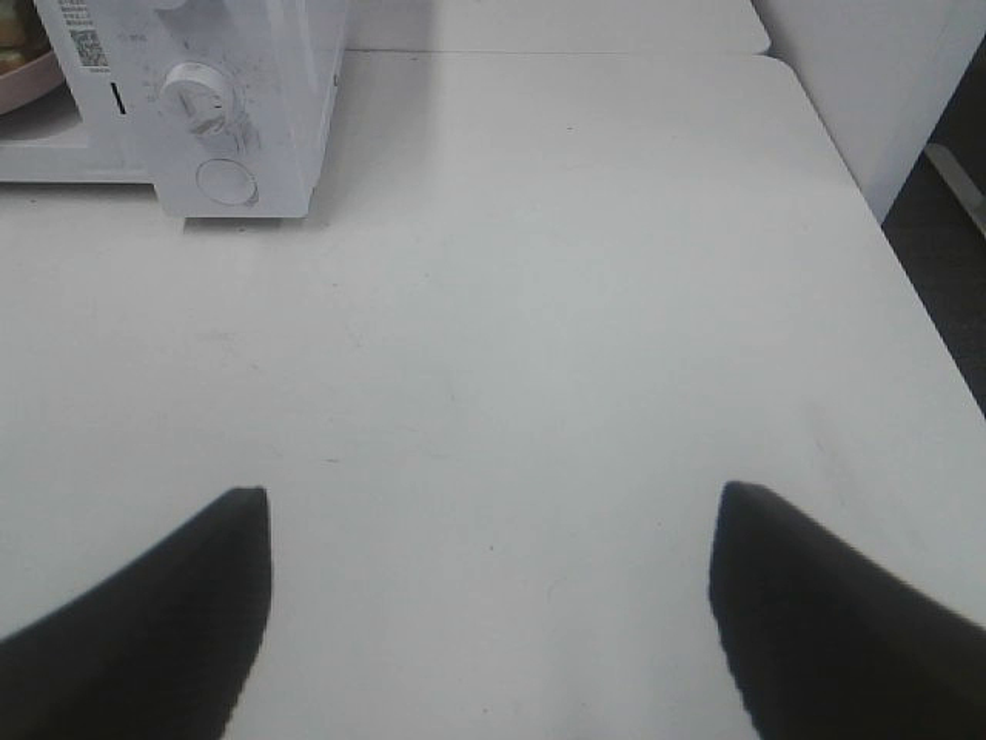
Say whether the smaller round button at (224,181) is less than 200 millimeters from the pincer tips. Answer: No.
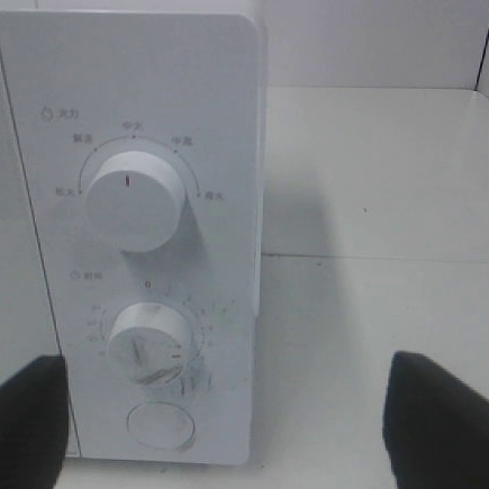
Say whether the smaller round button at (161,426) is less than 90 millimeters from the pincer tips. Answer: No.
